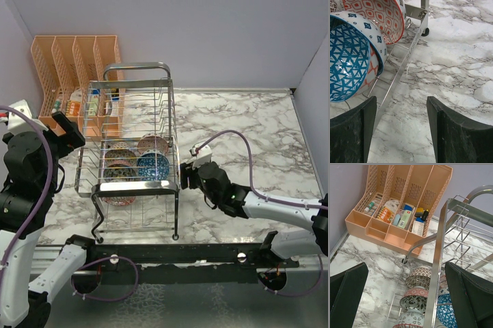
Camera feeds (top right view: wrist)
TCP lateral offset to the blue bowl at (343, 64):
left 10.9 centimeters
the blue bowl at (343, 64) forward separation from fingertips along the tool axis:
9.8 centimeters
